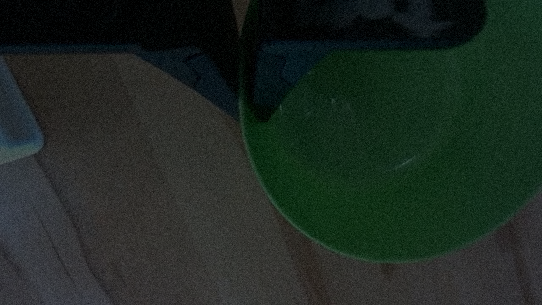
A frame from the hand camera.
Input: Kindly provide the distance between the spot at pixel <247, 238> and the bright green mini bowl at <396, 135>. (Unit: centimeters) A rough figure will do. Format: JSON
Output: {"result_cm": 9}
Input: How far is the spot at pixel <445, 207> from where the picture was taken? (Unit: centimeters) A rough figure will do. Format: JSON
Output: {"result_cm": 11}
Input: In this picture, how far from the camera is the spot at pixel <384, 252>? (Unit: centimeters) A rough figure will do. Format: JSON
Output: {"result_cm": 10}
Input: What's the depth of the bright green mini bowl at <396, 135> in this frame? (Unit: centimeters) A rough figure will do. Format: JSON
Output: {"result_cm": 13}
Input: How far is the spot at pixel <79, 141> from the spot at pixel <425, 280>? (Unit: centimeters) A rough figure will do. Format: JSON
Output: {"result_cm": 19}
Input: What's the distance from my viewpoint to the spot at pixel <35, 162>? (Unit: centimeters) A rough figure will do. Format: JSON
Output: {"result_cm": 13}
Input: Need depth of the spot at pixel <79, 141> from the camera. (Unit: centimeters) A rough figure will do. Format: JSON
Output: {"result_cm": 13}
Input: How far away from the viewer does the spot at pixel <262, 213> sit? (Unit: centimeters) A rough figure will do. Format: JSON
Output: {"result_cm": 14}
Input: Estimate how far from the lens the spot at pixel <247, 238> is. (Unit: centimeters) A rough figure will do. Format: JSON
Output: {"result_cm": 14}
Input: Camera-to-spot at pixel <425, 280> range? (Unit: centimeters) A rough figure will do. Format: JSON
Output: {"result_cm": 15}
